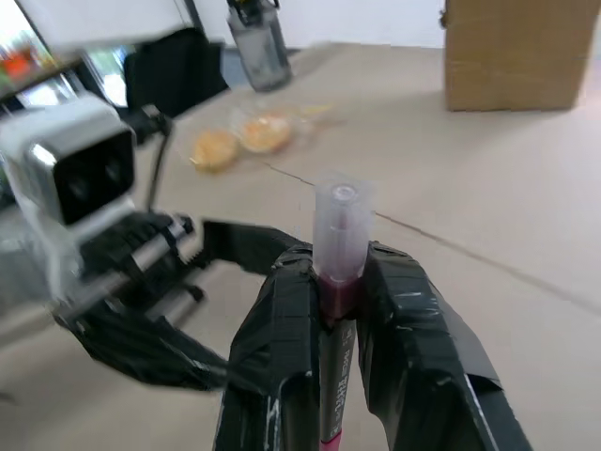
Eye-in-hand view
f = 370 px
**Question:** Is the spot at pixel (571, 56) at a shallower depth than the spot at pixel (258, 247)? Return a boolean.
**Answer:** False

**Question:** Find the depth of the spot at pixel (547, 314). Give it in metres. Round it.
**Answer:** The depth is 0.23 m.

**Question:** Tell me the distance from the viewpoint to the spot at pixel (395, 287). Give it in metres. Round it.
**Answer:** The camera is 0.07 m from the spot at pixel (395, 287).

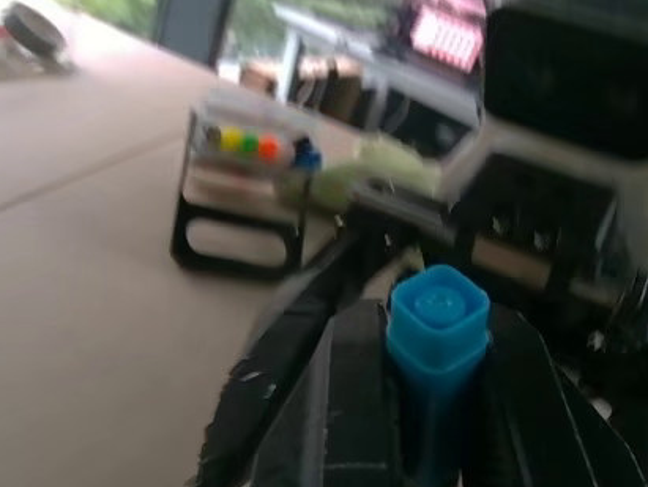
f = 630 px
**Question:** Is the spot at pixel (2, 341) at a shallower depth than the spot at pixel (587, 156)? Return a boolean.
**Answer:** False

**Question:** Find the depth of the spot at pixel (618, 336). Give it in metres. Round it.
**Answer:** The depth is 0.14 m.

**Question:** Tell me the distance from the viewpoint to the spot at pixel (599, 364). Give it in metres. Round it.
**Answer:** The camera is 0.14 m from the spot at pixel (599, 364).

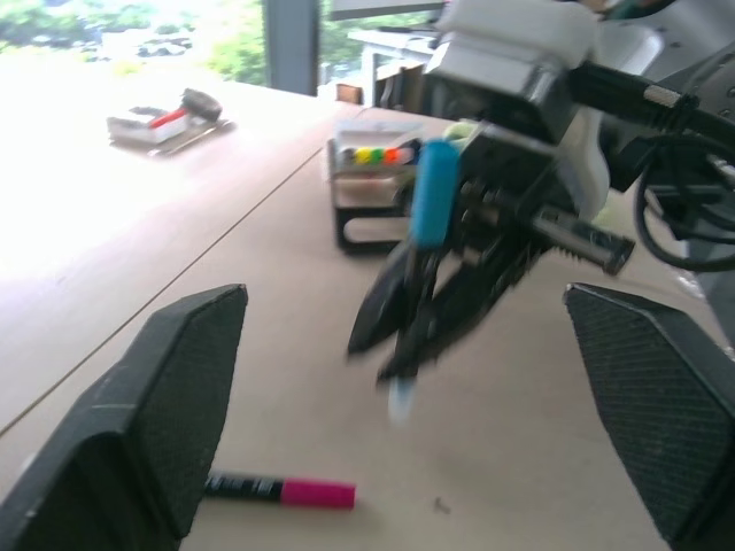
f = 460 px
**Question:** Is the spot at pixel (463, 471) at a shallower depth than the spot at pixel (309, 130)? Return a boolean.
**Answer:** True

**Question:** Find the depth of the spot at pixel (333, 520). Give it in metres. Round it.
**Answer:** The depth is 0.19 m.

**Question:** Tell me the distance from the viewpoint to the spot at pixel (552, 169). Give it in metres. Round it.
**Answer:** The camera is 0.18 m from the spot at pixel (552, 169).

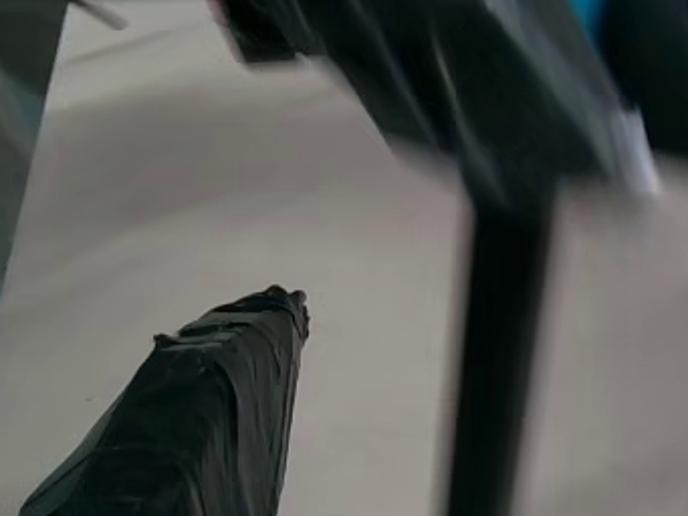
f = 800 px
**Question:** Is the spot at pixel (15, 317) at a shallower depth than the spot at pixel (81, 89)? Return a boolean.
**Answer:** True

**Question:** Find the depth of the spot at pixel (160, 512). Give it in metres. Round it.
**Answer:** The depth is 0.06 m.

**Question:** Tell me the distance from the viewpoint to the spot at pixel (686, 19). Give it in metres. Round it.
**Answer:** The camera is 0.07 m from the spot at pixel (686, 19).

